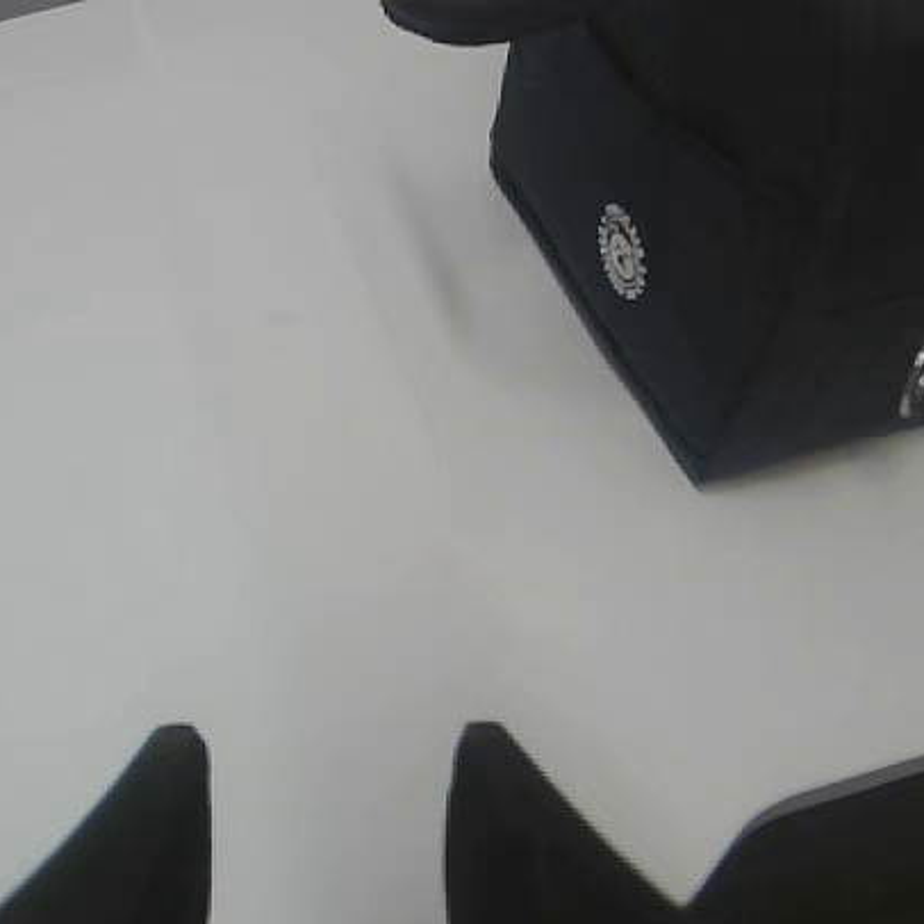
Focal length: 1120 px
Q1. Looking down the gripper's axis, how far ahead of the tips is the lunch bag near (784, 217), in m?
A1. That'd be 0.242 meters.

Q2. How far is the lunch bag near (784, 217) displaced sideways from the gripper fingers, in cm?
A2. 13.7 centimeters right, more or less.

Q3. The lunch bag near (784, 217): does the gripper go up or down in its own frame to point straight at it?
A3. It's up.

